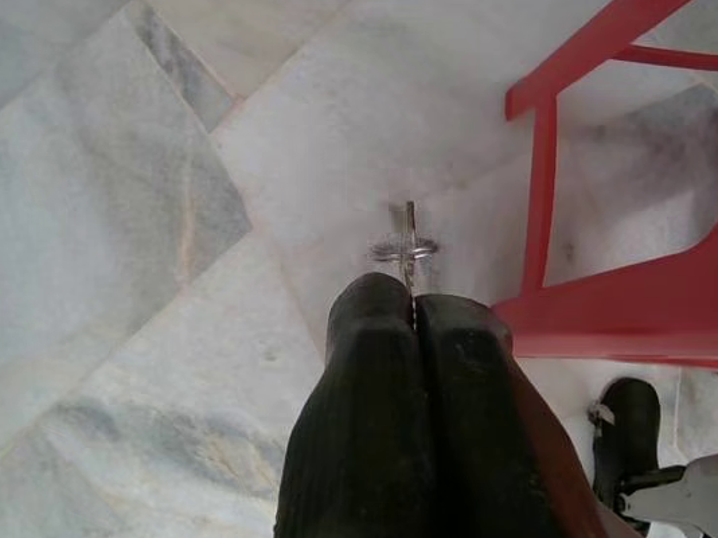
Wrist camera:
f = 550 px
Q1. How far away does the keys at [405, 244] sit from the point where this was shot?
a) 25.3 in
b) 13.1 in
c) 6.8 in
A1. a

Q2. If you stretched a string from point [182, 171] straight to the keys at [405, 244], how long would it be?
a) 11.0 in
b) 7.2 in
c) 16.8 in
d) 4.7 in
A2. a

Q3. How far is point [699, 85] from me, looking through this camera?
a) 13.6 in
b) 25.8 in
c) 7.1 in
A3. b

